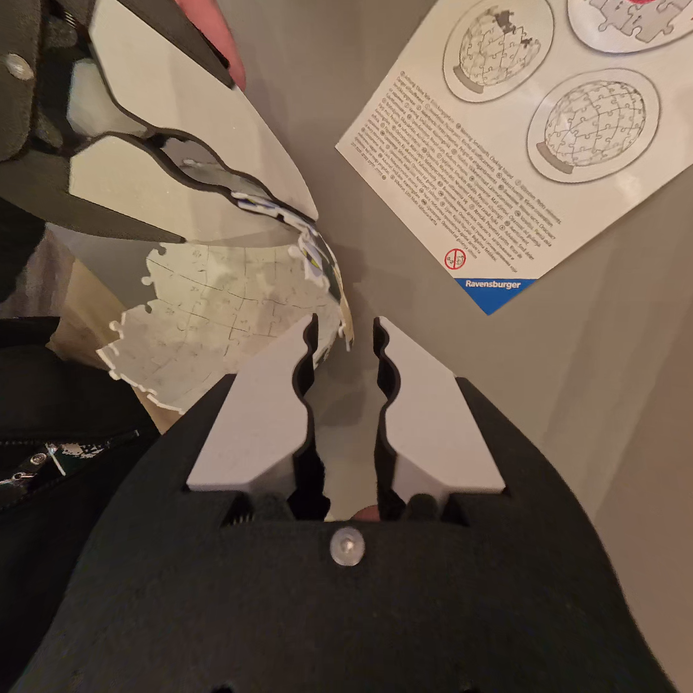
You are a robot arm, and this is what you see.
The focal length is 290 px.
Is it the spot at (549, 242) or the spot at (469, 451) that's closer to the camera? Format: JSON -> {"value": "spot at (469, 451)"}
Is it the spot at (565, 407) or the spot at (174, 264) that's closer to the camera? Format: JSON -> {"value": "spot at (565, 407)"}
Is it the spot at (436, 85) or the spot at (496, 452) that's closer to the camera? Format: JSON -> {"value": "spot at (496, 452)"}
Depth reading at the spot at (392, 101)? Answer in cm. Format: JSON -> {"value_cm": 17.5}
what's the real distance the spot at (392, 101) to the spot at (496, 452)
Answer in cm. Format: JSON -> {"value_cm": 20.3}
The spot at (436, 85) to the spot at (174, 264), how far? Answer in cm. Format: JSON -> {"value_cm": 19.2}
